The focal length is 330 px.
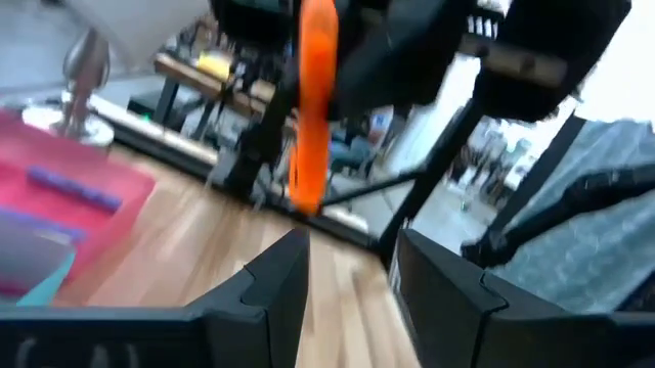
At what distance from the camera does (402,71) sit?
5.36 inches

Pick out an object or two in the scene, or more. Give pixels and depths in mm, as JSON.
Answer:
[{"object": "orange marker", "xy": [312, 102], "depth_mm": 109}]

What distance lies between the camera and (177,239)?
489mm

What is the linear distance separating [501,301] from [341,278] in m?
0.575

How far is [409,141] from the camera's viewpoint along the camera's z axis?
3.753 m

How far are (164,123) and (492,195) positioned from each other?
14.271 feet

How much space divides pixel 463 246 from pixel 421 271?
2.741 feet

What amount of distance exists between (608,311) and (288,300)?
2.268 m

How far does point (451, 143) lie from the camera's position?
68.3 centimetres

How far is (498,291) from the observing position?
6.5 centimetres

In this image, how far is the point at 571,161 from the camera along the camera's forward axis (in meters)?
2.128

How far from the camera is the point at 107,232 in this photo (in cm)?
38.2

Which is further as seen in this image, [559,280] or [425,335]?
[559,280]

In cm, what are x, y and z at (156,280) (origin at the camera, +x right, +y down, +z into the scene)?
(-21.3, 11.5, 40.3)

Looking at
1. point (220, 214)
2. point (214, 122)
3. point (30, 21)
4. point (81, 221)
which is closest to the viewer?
point (81, 221)

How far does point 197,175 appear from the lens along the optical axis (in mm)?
677

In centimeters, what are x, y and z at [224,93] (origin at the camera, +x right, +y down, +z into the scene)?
(-52.1, -46.3, 164.2)

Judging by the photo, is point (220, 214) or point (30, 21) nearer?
point (220, 214)
